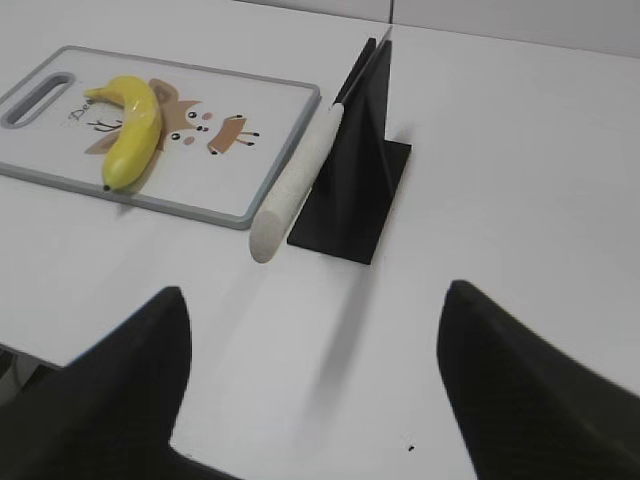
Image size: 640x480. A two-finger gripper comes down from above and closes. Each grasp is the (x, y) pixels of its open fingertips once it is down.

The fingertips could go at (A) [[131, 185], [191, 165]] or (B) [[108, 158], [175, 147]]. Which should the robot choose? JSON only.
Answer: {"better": "B", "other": "finger_hits_object"}

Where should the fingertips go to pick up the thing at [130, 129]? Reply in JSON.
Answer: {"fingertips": [[107, 130], [183, 109]]}

